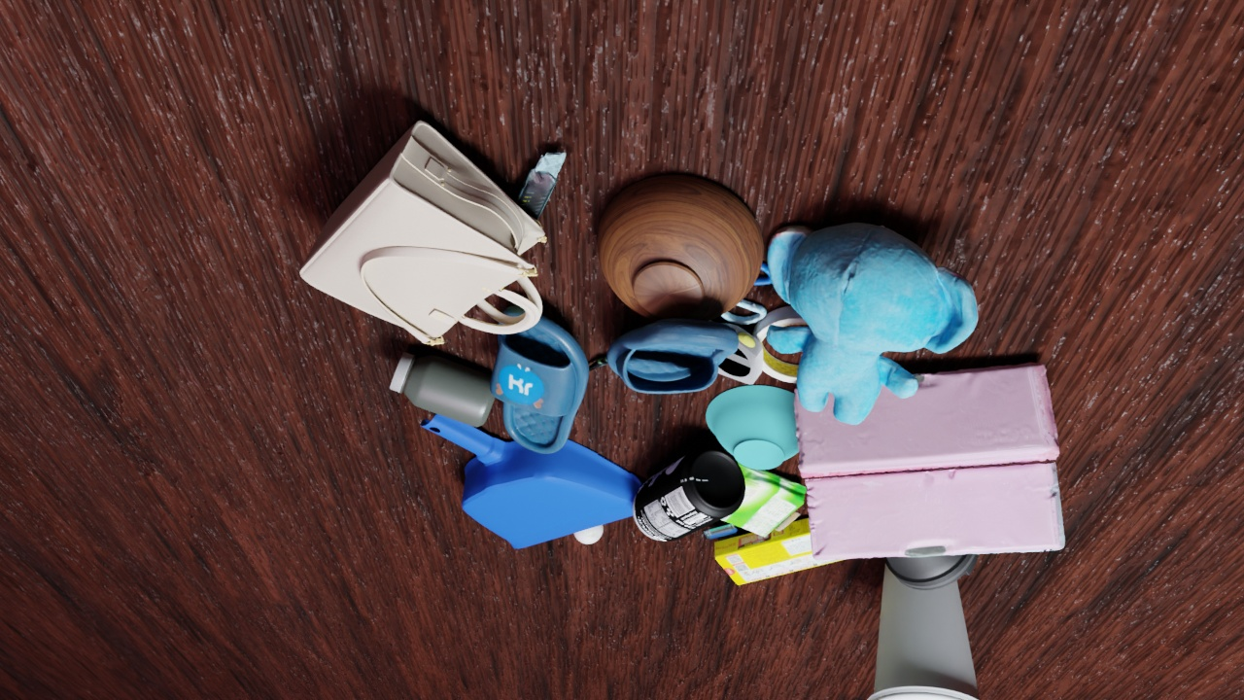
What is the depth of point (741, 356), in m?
0.857
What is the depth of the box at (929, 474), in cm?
83.9
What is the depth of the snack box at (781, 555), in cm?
112.5
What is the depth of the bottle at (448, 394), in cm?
97.5
